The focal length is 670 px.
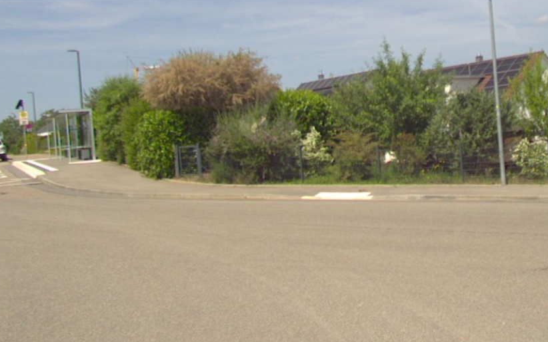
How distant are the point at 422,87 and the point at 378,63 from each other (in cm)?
180

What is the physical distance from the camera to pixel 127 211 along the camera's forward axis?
16.3m

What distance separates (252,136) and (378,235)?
11880mm

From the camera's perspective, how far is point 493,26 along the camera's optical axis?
59.1 feet

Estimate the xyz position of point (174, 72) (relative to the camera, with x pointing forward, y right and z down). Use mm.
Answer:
(22717, -3296, -3232)

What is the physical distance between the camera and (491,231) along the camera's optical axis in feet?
35.1

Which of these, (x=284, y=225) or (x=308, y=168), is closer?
(x=284, y=225)

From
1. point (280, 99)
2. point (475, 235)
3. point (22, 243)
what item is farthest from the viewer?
point (280, 99)

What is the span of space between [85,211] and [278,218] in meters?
5.60

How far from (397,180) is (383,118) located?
4.28 metres

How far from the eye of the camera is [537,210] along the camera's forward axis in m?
13.8

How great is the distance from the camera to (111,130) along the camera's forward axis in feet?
94.6

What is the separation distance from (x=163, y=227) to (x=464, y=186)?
9.57 meters

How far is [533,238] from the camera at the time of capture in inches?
385

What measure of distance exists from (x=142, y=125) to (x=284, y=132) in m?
5.52

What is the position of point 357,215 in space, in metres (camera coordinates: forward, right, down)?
(13.69, 1.74, 0.89)

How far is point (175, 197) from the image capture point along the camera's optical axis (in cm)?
1978

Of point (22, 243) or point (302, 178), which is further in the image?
point (302, 178)

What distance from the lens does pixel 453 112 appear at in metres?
19.8

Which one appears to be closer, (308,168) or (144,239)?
(144,239)

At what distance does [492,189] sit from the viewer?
58.6ft

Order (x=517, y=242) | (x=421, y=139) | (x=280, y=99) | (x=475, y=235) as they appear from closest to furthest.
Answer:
1. (x=517, y=242)
2. (x=475, y=235)
3. (x=421, y=139)
4. (x=280, y=99)

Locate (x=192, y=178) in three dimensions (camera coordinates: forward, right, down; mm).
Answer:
(22880, -2684, 221)
